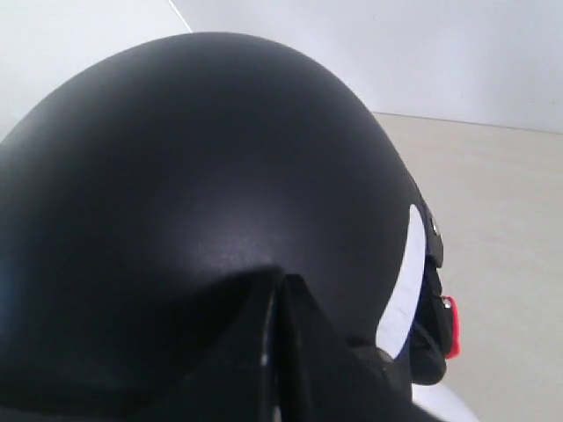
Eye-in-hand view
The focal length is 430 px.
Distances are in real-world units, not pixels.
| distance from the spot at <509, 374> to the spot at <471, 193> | 8.4 inches |
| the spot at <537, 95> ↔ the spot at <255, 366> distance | 22.0 inches |
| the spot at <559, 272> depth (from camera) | 16.3 inches |
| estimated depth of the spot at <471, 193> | 20.5 inches |
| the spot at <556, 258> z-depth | 16.7 inches |
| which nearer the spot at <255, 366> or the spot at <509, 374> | the spot at <255, 366> |
